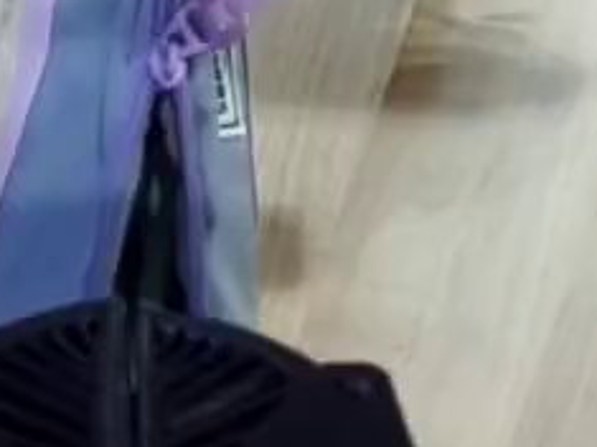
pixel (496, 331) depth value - 0.370 m
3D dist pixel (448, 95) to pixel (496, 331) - 0.091 m
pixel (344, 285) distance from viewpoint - 0.353 m
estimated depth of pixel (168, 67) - 0.236 m
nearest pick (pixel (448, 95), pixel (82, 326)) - pixel (82, 326)
